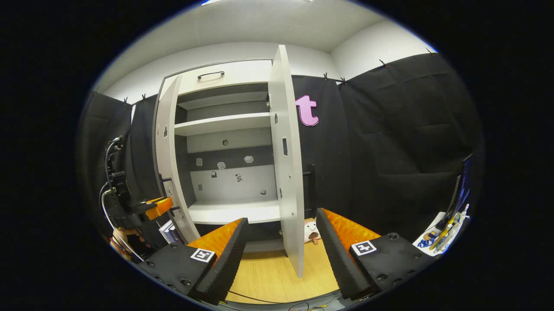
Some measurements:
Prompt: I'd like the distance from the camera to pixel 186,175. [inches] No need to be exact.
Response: about 12 in

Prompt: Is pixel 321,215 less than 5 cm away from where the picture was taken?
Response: no

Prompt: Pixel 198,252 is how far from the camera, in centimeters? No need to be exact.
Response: about 6 cm

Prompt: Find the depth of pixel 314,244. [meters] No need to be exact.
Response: about 0.31 m

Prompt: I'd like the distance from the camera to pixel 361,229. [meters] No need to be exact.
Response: about 0.08 m

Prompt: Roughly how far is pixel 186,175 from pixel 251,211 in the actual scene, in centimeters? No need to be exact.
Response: about 20 cm

